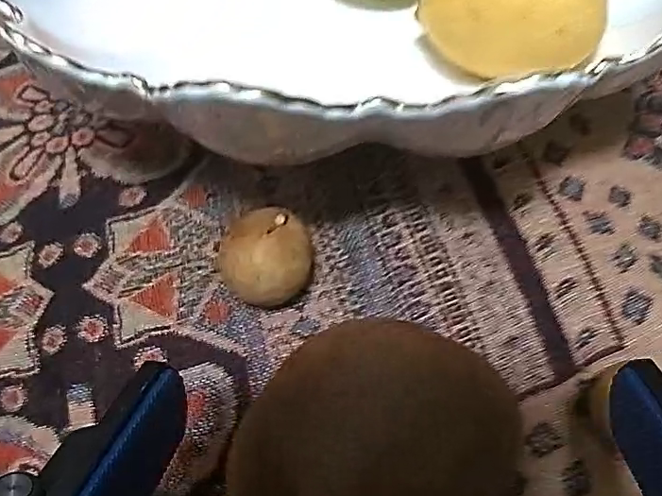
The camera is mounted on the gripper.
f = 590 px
[request] Suppose the brown kiwi was accidentally set down in the small brown fruit at [263, 257]'s spot. To return it, should it go right or left in this view? Answer in JSON.
[reply] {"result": "right"}
[request] If the gripper is at the image centre, which way, right or left, must it move in the image to reach the small yellow fruit at [592, 399]? Answer in JSON.
[reply] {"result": "right"}
[request] A robot must accept the correct claim about distance to the camera. Which does it accept: the brown kiwi is nearer or the small yellow fruit at [592, 399] is nearer? Answer in JSON.
[reply] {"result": "the brown kiwi is nearer"}
[request] If the camera's far clipping plane were pulled steadily inward, which of the small yellow fruit at [592, 399] or the brown kiwi would get clipped first? Answer in JSON.
[reply] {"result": "the small yellow fruit"}
[request] If a robot wrongly reported which side of the small brown fruit at [263, 257] the brown kiwi is on, what did it report, left or right? Answer in JSON.
[reply] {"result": "left"}
[request] Compared with panning left, does panning the camera right carry more or less chance of the small yellow fruit at [592, 399] blocking the middle of the view? Answer in JSON.
[reply] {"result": "more"}
